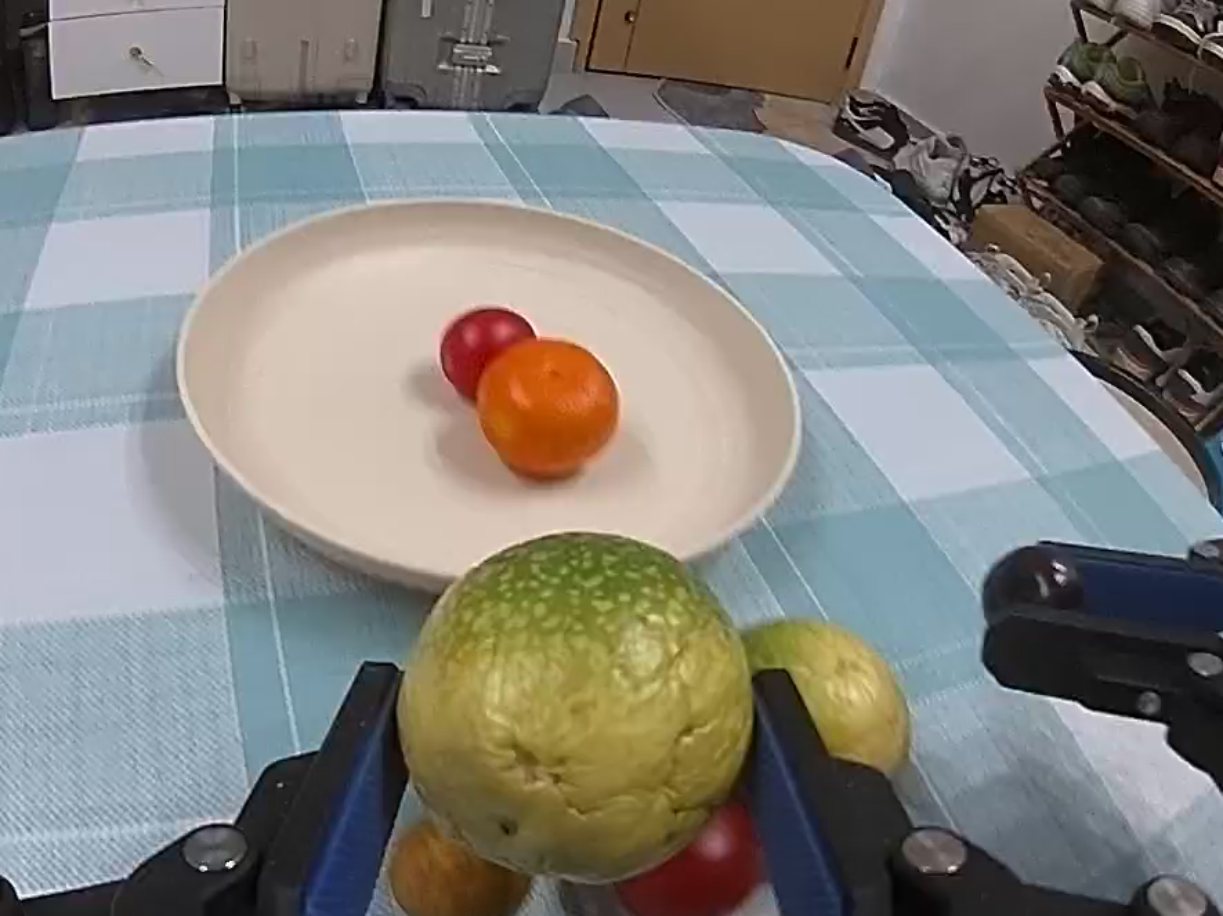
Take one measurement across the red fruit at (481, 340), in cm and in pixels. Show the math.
Actual size ≈ 3.3 cm
Opposite edges: (446, 378), (509, 311)
Size in the image = √((509 − 446)² + (378 − 311)²) = 92 px
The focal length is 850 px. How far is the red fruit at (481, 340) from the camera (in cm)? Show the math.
Depth = focal length × actual size / size in the image = 850 × 3.3 / 92 = 30.5 cm
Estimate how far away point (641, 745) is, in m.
0.101
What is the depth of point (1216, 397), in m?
1.416
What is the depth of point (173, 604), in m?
0.227
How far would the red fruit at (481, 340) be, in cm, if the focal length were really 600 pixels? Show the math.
Depth = focal length × actual size / size in the image = 600 × 3.3 / 92 = 21.5 cm
